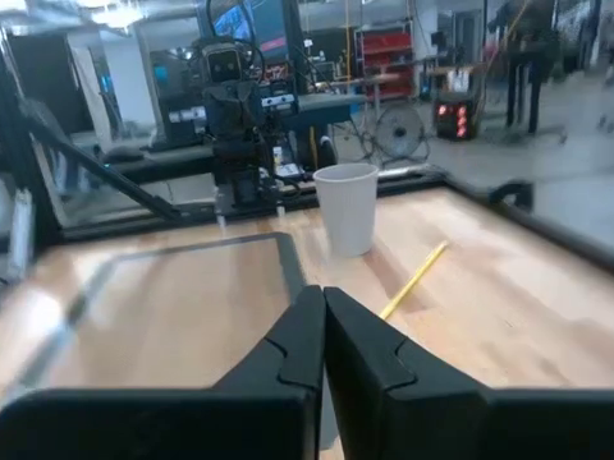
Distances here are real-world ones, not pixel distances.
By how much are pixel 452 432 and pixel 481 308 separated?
40.8 centimetres

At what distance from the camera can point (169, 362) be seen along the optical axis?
38.2 centimetres

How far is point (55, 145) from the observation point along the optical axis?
653 mm

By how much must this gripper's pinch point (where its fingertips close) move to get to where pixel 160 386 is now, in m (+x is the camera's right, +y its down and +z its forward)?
(-0.133, 0.118, 0.243)

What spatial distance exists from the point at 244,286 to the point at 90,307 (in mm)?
196

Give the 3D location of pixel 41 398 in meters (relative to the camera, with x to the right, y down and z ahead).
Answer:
(-0.022, 0.014, 0.033)

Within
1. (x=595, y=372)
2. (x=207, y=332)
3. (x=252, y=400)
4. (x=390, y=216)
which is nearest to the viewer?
(x=252, y=400)

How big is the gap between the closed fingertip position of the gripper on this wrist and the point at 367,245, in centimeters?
46.3

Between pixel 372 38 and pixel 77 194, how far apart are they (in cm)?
387.3

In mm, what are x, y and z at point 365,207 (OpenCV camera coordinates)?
(74, -29, 538)

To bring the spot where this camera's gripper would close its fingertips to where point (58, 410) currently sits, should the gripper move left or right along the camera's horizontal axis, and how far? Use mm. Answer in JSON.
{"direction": "left", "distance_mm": 25}

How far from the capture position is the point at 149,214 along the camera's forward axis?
79.6cm

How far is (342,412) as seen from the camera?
83mm

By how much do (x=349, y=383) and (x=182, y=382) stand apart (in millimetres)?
318

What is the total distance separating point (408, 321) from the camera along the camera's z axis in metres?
0.41

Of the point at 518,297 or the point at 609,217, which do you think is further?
the point at 609,217

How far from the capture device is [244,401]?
0.112 ft

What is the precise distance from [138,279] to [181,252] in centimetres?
8.8

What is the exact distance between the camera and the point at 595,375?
0.32m

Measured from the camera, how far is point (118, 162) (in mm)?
1046

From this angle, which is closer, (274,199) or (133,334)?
(133,334)

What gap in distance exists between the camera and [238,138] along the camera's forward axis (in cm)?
68.8

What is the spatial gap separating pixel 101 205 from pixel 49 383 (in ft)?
1.75

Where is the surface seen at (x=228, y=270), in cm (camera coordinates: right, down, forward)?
(-10.7, 5.4, 55.5)

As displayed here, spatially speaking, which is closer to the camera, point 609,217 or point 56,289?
point 56,289

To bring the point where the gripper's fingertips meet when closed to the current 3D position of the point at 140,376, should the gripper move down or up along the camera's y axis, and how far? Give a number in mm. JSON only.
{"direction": "down", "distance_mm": 115}

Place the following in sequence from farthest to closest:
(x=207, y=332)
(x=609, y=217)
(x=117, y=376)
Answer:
(x=609, y=217), (x=207, y=332), (x=117, y=376)
